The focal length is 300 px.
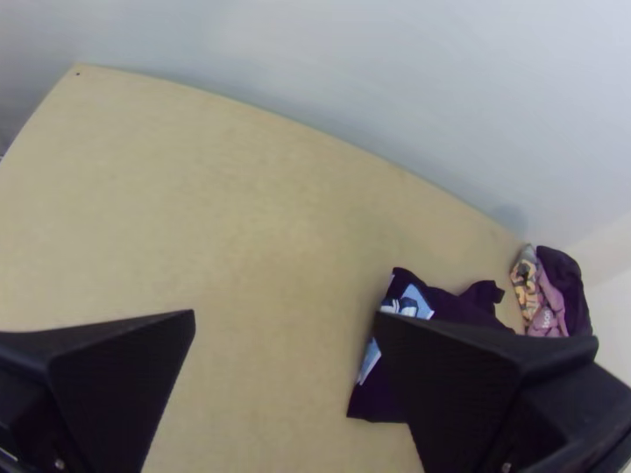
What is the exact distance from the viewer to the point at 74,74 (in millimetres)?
313

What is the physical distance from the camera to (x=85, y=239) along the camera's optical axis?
0.26m

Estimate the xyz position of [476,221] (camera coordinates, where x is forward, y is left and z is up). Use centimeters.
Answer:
(60.0, -35.5, 3.5)

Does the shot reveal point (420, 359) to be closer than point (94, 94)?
Yes

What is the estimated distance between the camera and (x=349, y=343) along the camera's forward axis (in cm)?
35.3

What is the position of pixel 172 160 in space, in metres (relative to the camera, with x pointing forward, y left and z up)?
(0.340, 0.177, 0.096)

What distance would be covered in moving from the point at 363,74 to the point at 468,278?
39.8 centimetres

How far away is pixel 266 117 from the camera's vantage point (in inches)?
17.16

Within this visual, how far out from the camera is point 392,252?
442 millimetres

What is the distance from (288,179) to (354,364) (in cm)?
25.7

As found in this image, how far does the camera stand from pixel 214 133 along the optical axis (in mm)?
383

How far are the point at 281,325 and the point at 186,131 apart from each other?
0.28m

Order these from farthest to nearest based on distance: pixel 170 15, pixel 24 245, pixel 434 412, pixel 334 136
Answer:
pixel 334 136, pixel 170 15, pixel 24 245, pixel 434 412

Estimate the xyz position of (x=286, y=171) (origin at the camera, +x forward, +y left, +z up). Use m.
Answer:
(0.411, 0.040, 0.090)

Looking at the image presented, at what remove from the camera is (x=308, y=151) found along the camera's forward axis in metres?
0.45

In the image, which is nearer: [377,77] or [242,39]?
[242,39]

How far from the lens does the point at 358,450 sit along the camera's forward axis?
0.30m

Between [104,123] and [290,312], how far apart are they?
1.141 ft

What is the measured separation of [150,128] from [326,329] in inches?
13.60

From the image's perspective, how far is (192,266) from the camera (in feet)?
1.00

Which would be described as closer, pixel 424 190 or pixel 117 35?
pixel 117 35

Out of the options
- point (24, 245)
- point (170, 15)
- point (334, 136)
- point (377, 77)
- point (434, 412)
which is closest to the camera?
point (434, 412)

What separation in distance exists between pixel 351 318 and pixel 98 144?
1.292ft
